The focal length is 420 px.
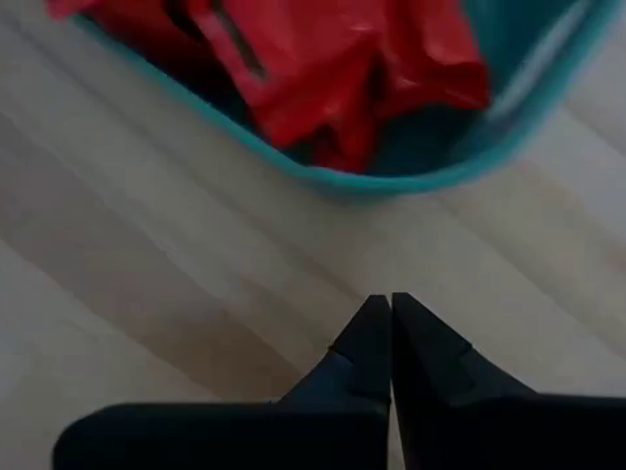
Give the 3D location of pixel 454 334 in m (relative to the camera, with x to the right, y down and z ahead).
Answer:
(0.026, 0.019, 0.078)

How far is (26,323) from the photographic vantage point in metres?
0.13

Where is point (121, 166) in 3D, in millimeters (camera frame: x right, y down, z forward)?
(-58, -21, 133)

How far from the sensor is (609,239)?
0.13 meters

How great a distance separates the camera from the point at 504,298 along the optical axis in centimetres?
12.5

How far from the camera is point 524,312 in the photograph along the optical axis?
0.12 m

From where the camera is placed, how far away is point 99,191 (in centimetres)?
13.2

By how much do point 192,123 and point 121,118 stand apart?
2.2cm

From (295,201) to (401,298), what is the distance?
0.156 feet

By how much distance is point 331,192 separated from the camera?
0.430 ft

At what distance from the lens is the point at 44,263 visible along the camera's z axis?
0.13 m

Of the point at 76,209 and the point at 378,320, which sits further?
the point at 76,209

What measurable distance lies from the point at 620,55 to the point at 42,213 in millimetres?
191

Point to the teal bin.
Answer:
[438, 163]

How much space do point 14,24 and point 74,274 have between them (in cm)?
8.3

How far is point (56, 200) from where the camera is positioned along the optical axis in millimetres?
132

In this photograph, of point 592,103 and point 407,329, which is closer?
point 407,329
